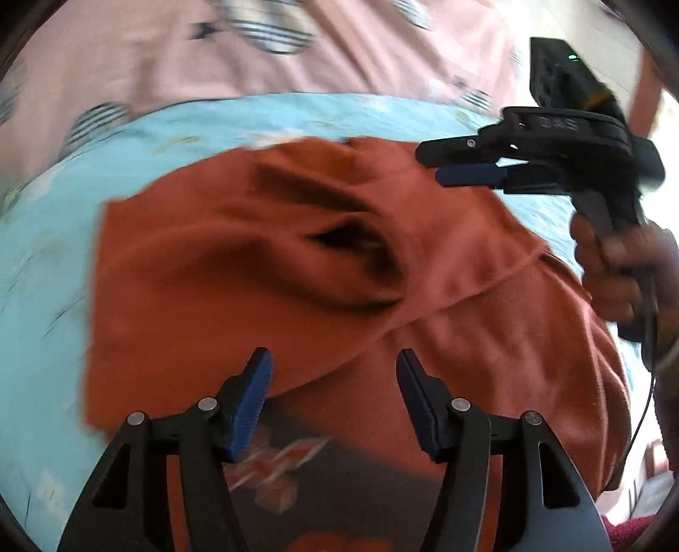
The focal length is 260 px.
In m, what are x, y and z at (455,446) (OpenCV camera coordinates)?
(0.034, 0.046, 0.057)

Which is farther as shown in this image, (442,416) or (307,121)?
(307,121)

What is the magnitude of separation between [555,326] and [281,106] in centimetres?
46.2

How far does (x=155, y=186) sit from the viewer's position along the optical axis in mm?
207

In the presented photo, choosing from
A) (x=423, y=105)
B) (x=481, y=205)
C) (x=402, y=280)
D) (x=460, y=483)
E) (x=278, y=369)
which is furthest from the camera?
(x=423, y=105)

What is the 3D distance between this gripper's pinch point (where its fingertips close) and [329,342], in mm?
29

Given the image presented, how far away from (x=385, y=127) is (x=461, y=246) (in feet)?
0.855

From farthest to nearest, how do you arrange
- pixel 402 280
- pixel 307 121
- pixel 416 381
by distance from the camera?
pixel 307 121
pixel 402 280
pixel 416 381

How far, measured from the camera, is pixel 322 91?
1.242 feet

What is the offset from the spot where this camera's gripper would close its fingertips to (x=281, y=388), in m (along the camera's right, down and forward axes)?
(-0.029, 0.025, 0.009)

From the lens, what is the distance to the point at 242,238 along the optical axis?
0.177 meters

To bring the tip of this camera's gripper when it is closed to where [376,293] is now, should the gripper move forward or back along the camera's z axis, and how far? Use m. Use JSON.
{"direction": "forward", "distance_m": 0.047}

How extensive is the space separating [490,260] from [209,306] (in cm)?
25.3

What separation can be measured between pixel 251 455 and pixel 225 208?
0.191 meters

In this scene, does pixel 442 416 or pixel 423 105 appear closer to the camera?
pixel 442 416

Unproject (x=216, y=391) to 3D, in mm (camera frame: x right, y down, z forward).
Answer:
(-67, 62, 130)

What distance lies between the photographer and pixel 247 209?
0.210 m

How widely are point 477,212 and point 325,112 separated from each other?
0.285 metres

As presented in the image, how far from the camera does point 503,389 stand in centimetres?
14.5

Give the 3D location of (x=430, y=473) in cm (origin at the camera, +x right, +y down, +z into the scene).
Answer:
(5.8, 11.4, 11.8)

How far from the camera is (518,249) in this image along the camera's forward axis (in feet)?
0.776

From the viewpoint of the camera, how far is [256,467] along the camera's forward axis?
112mm

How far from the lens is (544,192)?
0.138 meters

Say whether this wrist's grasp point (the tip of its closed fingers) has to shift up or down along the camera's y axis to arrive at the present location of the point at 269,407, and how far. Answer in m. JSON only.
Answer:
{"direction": "down", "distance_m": 0.036}

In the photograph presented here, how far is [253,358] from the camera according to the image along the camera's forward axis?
3.96 inches

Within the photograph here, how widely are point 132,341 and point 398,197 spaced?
276 millimetres

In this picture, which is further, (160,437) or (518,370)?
(518,370)
